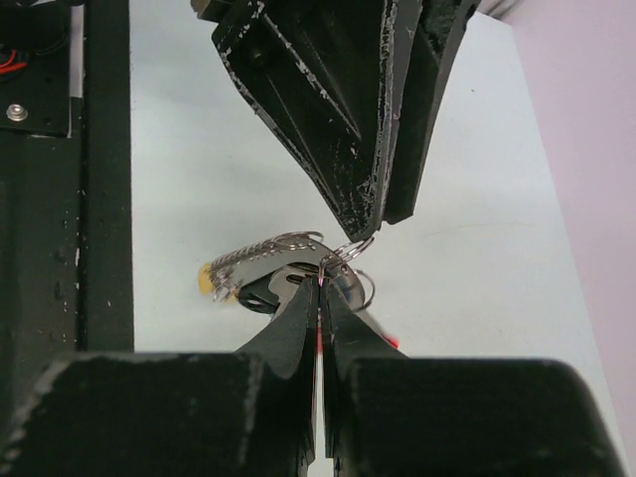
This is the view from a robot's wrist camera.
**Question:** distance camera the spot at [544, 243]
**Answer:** 65.9 cm

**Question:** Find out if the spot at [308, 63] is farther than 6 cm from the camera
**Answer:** Yes

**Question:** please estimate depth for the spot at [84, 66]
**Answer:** 37.7 cm

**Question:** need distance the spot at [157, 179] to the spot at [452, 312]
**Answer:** 39.7 cm

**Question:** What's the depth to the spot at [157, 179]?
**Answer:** 38.2 cm

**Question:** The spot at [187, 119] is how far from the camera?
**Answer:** 41.2 cm

